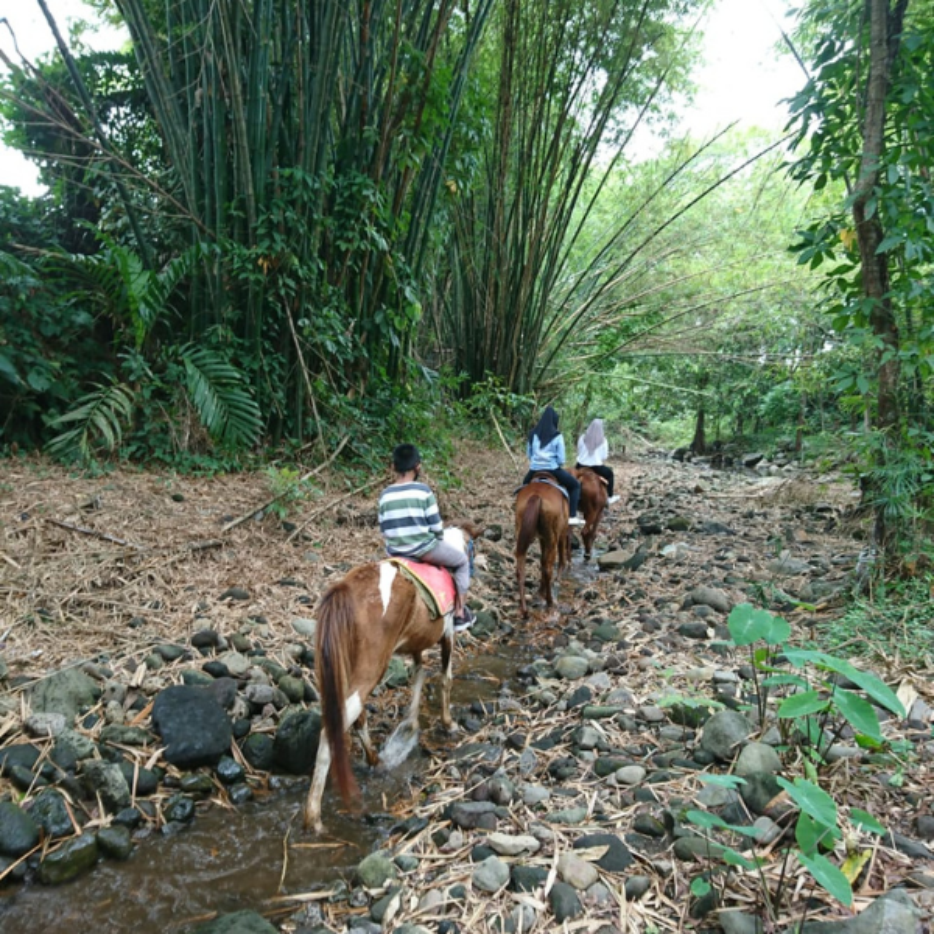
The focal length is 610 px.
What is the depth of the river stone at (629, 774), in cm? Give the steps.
Edge pixels: (613, 775), (645, 775)
Physical size ≈ 11.7 cm
Size in pixels = 645 - 613 = 32 px
Depth = focal length · physical size / size in pixels = 610 · 11.7 / 32 = 223.0 cm
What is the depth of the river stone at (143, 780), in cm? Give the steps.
Edge pixels: (117, 764), (159, 779)
Physical size ≈ 16.1 cm
Size in pixels = √((159 - 117)² + (779 - 764)²) = 45 px
Depth = focal length · physical size / size in pixels = 610 · 16.1 / 45 = 218.2 cm
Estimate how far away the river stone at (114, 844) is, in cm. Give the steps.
Edge pixels: (96, 842), (132, 843)
Physical size ≈ 11.8 cm
Size in pixels = √((132 - 96)² + (843 - 842)²) = 36 px
Depth = focal length · physical size / size in pixels = 610 · 11.8 / 36 = 199.9 cm
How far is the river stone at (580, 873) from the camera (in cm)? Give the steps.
Edge pixels: (559, 857), (597, 879)
Physical size ≈ 12.9 cm
Size in pixels = √((597 - 559)² + (879 - 857)²) = 44 px
Depth = focal length · physical size / size in pixels = 610 · 12.9 / 44 = 178.8 cm
